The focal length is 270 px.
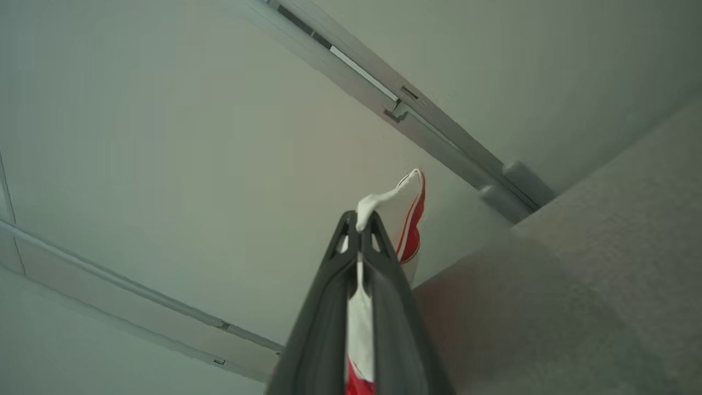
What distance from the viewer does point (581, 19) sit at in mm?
353

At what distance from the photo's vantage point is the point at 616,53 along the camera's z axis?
1.228ft

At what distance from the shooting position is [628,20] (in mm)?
333
